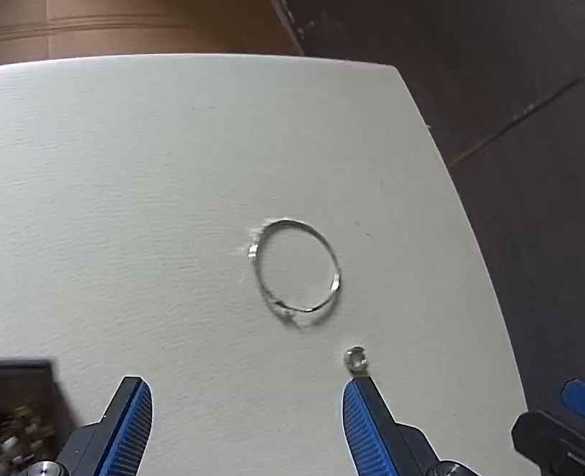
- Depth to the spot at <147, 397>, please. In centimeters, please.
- ~10.7 centimeters
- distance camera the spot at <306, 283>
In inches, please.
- ~9.0 inches
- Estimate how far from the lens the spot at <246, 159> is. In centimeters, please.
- ~23.9 centimeters
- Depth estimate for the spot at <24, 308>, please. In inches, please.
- ~6.3 inches
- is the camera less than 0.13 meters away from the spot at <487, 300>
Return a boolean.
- False
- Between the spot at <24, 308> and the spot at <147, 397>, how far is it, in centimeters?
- ~9.1 centimeters
